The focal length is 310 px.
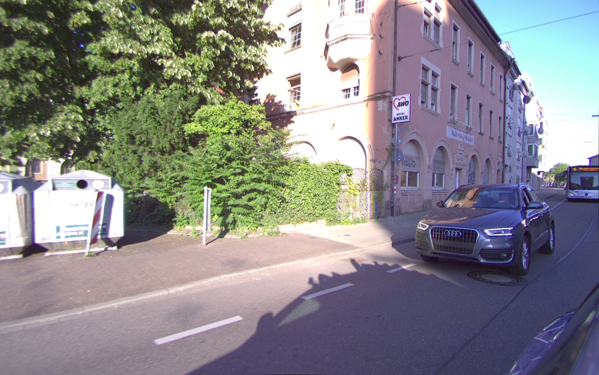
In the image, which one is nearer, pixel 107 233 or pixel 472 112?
pixel 107 233

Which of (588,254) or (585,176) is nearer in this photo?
(588,254)

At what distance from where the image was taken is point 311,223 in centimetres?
991

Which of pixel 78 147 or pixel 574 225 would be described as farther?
pixel 574 225

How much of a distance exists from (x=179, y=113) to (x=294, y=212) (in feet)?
14.9

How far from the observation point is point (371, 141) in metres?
14.0

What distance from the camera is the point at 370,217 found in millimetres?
12550

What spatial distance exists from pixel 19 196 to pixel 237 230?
4.67m

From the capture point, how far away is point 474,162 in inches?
894

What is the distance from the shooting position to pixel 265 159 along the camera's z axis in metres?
8.89

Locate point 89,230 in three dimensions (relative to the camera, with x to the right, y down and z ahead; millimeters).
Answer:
(-3996, 873, 6005)

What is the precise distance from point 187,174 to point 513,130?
34526 millimetres

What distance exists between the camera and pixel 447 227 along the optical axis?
18.4ft

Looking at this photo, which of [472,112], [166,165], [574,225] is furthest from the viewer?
[472,112]

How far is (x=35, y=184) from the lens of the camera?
656cm

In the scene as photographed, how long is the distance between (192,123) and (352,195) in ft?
25.5

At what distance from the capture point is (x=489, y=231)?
16.9 ft

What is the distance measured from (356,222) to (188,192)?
5910 mm

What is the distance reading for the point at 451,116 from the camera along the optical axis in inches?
748

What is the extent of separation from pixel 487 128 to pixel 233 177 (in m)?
22.9

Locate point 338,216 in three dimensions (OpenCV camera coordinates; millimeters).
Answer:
(1534, 1121, 11062)

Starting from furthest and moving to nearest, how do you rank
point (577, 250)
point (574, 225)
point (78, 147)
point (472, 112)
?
point (472, 112) → point (574, 225) → point (78, 147) → point (577, 250)

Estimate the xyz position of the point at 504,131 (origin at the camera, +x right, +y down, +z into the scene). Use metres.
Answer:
(18.88, -4.56, 27.90)
